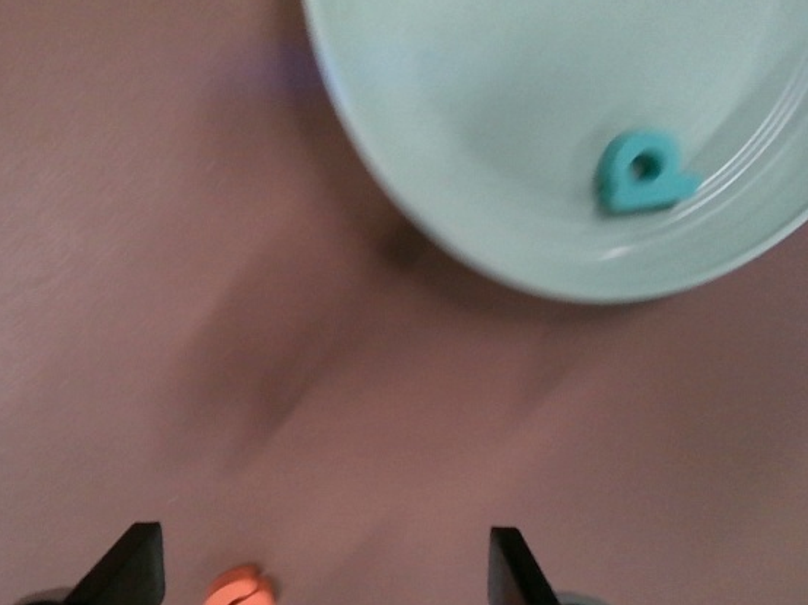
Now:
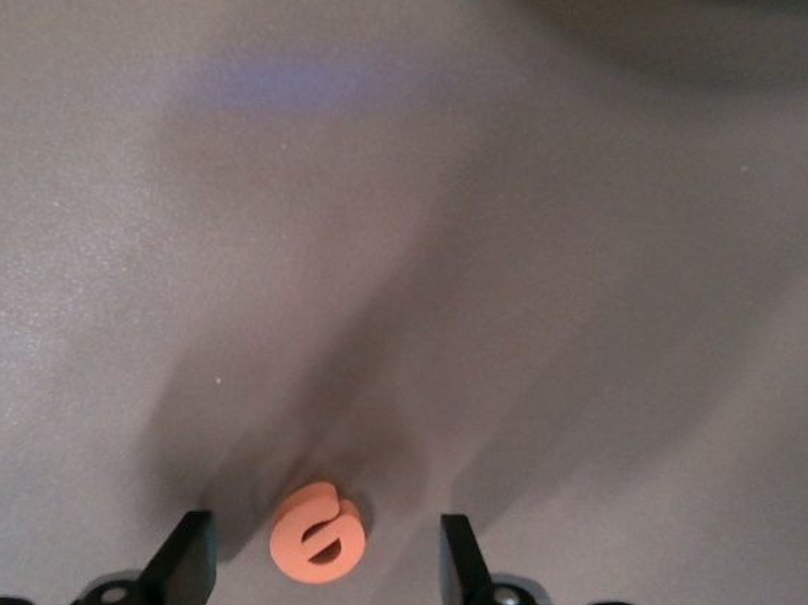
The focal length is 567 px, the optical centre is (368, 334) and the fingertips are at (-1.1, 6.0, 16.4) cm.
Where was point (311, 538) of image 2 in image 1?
out of view
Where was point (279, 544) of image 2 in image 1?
out of view
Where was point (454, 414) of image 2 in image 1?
[341, 523]
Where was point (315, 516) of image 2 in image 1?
[238, 592]
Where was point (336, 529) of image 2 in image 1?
[251, 601]
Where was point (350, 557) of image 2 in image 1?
out of view
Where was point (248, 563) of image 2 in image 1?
out of view
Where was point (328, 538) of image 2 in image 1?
out of view
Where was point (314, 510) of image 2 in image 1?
[237, 588]
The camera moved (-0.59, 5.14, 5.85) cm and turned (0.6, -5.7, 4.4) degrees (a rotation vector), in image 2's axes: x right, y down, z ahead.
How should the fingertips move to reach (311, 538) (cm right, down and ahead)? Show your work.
Same point in image 1: out of view, so can't triangulate
Estimated depth: about 15.0 cm
Right of the camera = (x - centre x) * depth / focal length = (311 - 368) * 15.0 / 567 = -1.5 cm
Down from the camera = (y - centre y) * depth / focal length = (538 - 334) * 15.0 / 567 = 5.4 cm
From the fingertips = (right, down, depth) - fingertips = (-1.5, 5.4, 15.0) - (-1.1, 6.0, 16.4) = (-0.4, -0.6, -1.4) cm
If I closed now, would that point be between the fingertips? yes
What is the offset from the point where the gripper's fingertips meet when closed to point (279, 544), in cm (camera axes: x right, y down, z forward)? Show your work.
Same point in image 1: out of view, so can't triangulate
Estimated depth: about 15.0 cm
Right of the camera = (x - centre x) * depth / focal length = (279 - 368) * 15.0 / 567 = -2.4 cm
Down from the camera = (y - centre y) * depth / focal length = (544 - 334) * 15.0 / 567 = 5.6 cm
From the fingertips = (right, down, depth) - fingertips = (-2.4, 5.6, 15.0) - (-1.1, 6.0, 16.4) = (-1.3, -0.4, -1.4) cm
If I closed now, would that point be between the fingertips? yes
